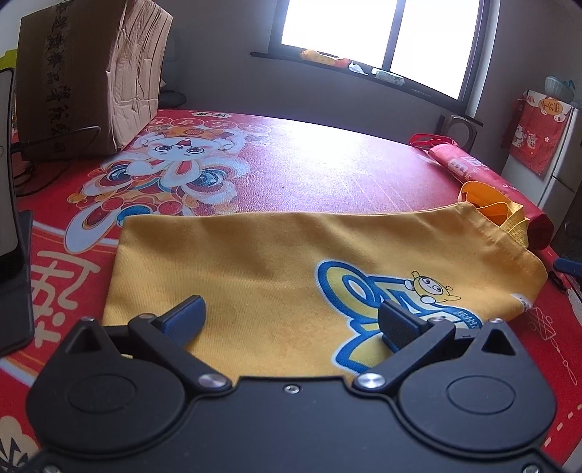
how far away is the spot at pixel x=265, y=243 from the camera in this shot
about 206 mm
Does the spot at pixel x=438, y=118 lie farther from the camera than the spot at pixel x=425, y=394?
yes
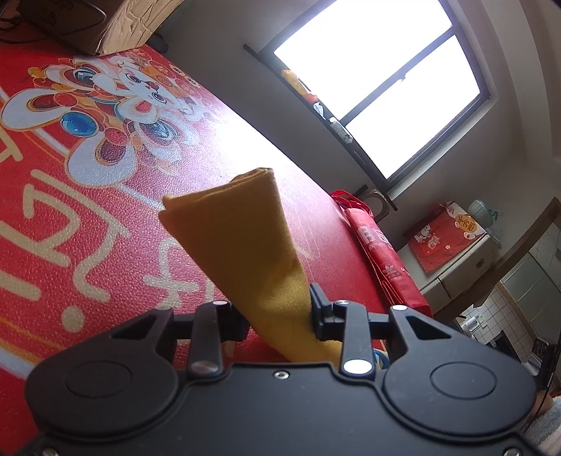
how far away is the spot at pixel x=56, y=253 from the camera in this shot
about 91 mm
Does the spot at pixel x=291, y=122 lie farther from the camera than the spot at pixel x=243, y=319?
yes
